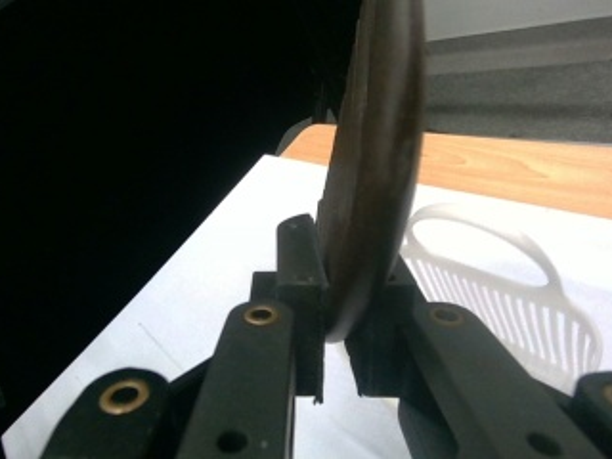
From the camera's point of view, which is nearer: point (x=486, y=100) or point (x=85, y=152)?

Point (x=85, y=152).

Next, the distance between point (x=391, y=249) and point (x=542, y=280). Round it.

0.31 m.

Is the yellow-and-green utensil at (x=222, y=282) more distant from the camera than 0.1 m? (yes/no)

No yellow-and-green utensil in this image.

Does the basket at (x=505, y=297) appear closer to the camera than point (x=528, y=123) in this picture? (yes/no)

Yes.

